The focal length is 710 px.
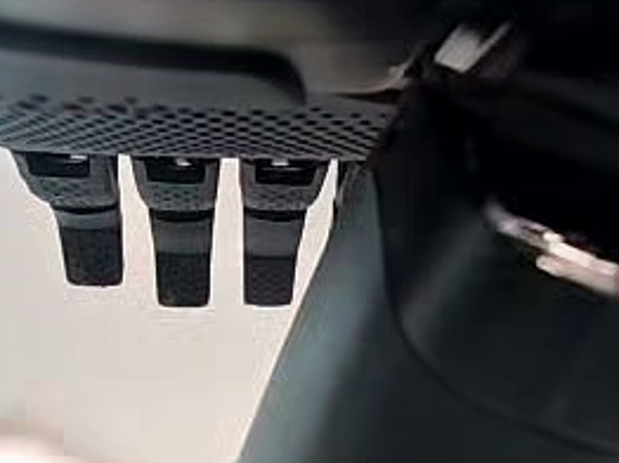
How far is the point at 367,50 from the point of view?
62 mm

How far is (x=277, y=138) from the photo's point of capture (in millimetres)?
84

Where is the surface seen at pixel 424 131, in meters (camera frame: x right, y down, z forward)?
(0.009, -0.008, 0.056)

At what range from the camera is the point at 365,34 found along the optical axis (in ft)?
0.196

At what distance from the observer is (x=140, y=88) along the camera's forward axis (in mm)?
68

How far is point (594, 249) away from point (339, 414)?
0.077 feet

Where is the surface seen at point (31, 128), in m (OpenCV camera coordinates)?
(-0.034, -0.013, 0.087)

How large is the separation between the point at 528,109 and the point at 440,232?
0.038 ft

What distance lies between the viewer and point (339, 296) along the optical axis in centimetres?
5.9

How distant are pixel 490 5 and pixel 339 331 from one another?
0.090ft

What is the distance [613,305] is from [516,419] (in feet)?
0.035

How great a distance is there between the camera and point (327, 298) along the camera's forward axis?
0.060 metres

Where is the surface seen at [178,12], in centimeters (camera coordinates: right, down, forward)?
(-1.0, -1.7, 5.6)

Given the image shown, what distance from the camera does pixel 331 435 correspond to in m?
0.060

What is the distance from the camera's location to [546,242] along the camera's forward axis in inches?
1.96

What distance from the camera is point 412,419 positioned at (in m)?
0.056
